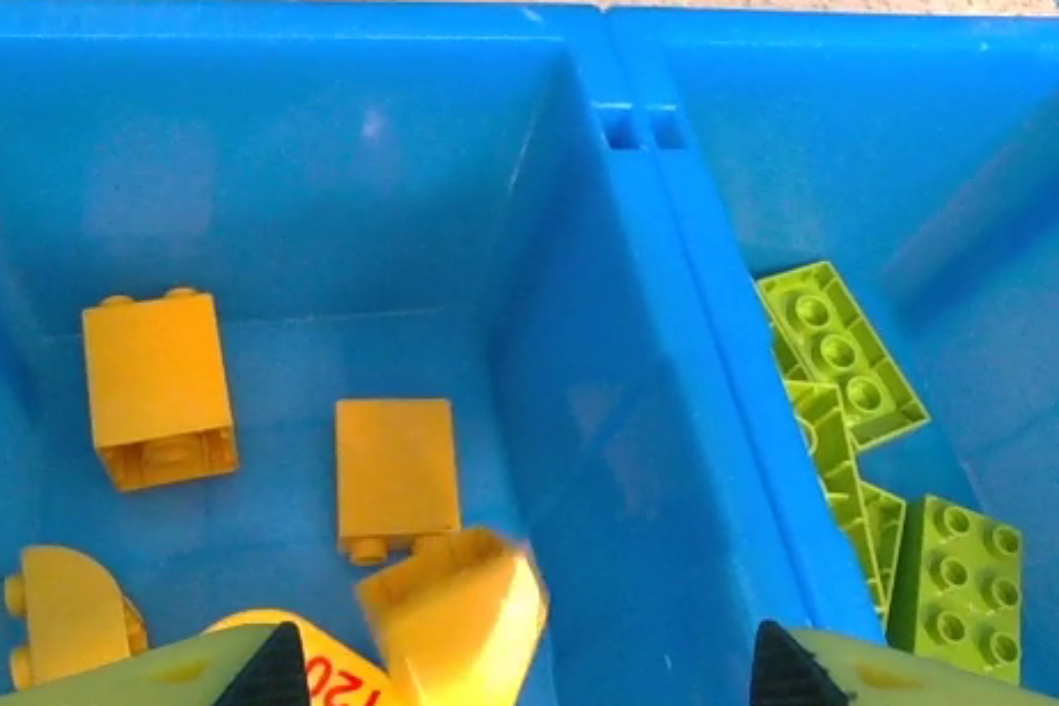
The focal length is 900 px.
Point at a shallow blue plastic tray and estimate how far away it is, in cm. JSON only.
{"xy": [1025, 218], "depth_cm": 26.7}
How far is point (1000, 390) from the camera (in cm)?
28.1
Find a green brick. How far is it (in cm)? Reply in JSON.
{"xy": [817, 312], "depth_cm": 30.4}
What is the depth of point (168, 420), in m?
0.21
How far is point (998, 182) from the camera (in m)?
0.27
